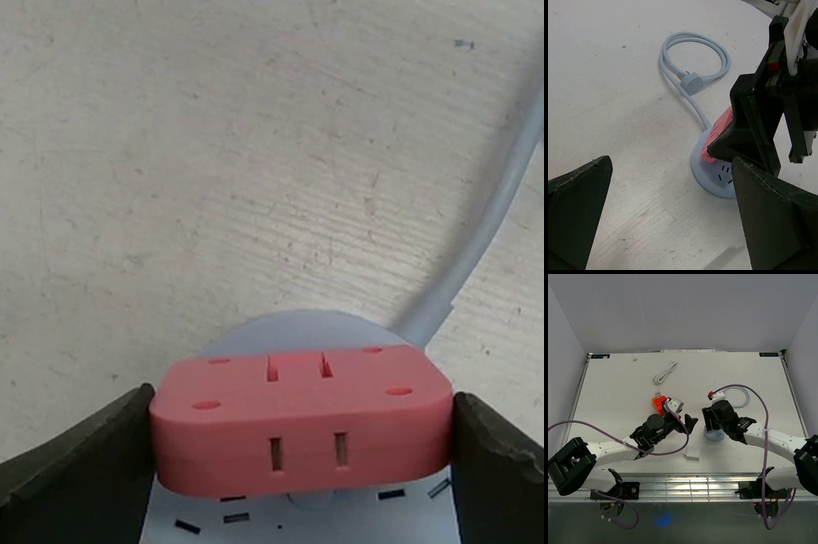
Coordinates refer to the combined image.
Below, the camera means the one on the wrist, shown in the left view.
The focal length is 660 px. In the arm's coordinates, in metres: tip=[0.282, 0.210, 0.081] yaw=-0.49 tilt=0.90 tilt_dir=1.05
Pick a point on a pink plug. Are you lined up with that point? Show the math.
Pink plug: at (300, 419)
Where the gripper would land, going straight down: (303, 409)
Error right in the image ≈ 0.000 m
Error up in the image ≈ 0.000 m
Image right, in the arm's axes = (cos(yaw), sin(yaw)) = (cos(-0.49), sin(-0.49)) = (0.882, -0.471)
Image up, in the arm's axes = (-sin(yaw), cos(yaw)) = (0.471, 0.882)
Move = error right · image right + error up · image up = 0.000 · (0.882, -0.471) + 0.000 · (0.471, 0.882) = (0.000, 0.000) m
Goal = tip + move = (0.282, 0.210) + (0.000, 0.000) = (0.282, 0.210) m
Length of the move = √(0.000² + 0.000²) = 0.000 m
Lined up (within 0.02 m)? 0.000 < 0.02, so yes
